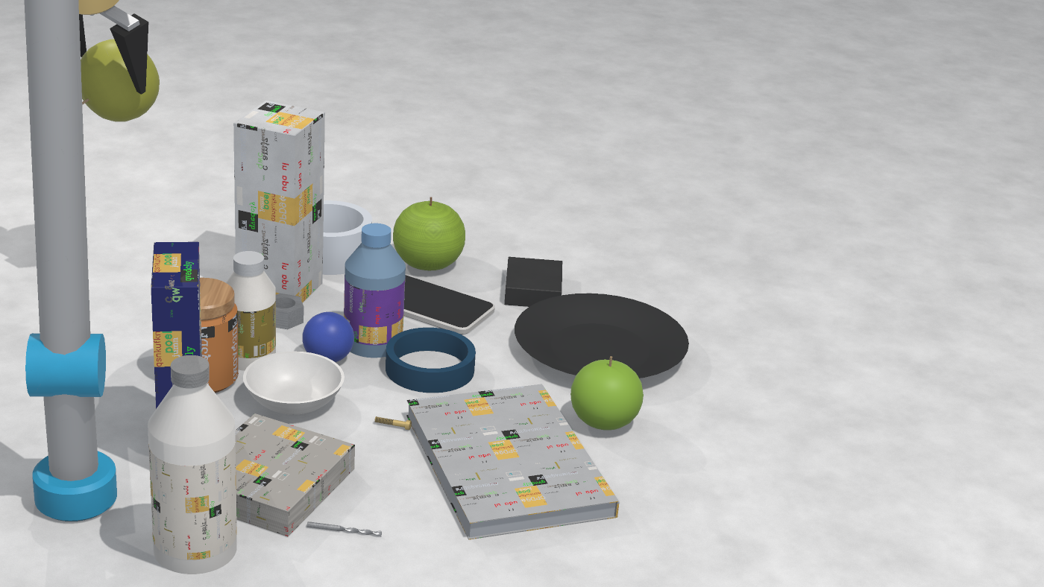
**Roughly how far is the bowl @ column 293, row 381 from the nut @ column 288, row 311 in the actual scene? Answer in a sentence.**
The segment joining the bowl @ column 293, row 381 and the nut @ column 288, row 311 has a length of 0.4 ft.

**Camera-wise, the surface at column 725, row 115 or the nut @ column 288, row 311, which is closer? Answer in a sentence.**
Measured from the camera, the closer of the surface at column 725, row 115 and the nut @ column 288, row 311 is the nut @ column 288, row 311.

**quick q: the bowl @ column 293, row 381 under 8 ft from the cam? Return a boolean.**
True

